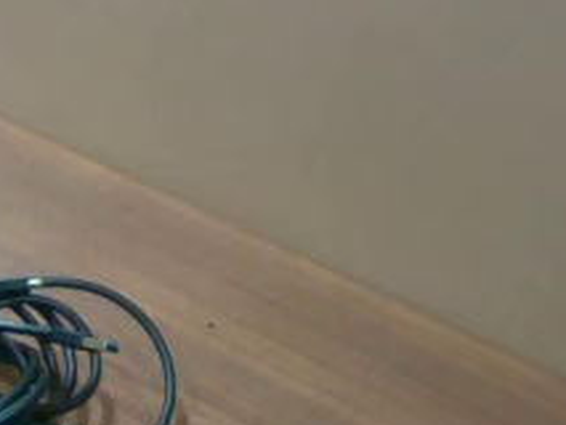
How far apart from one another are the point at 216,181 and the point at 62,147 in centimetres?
14.1

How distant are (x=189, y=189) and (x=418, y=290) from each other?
0.197m

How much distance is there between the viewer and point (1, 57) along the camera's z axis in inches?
28.79

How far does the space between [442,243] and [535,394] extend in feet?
0.403

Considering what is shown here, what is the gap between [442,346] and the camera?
23.69 inches

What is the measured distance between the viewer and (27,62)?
724 mm

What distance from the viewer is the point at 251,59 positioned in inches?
25.66

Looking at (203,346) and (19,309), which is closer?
(19,309)

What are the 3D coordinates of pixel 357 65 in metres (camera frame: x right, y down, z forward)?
(0.052, -0.105, 0.625)

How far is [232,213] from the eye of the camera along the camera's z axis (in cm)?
68.6

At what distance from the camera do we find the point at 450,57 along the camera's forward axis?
601mm

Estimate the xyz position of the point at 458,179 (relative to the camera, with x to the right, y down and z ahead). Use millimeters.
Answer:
(122, -23, 617)

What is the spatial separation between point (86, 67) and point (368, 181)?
0.828ft

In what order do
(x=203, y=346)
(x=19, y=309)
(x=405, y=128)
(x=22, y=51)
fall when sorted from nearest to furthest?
(x=19, y=309)
(x=203, y=346)
(x=405, y=128)
(x=22, y=51)

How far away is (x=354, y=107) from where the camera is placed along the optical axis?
632 mm

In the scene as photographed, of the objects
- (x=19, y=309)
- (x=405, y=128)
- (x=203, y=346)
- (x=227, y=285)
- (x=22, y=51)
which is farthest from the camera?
(x=22, y=51)

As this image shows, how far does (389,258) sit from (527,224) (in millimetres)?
102

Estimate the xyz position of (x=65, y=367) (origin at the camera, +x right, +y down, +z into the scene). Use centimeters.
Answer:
(-10.8, 7.7, 41.7)

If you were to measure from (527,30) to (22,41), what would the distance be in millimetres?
407

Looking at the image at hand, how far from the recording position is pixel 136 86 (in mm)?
691

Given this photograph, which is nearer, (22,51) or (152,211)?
(152,211)

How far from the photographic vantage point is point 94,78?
2.309ft
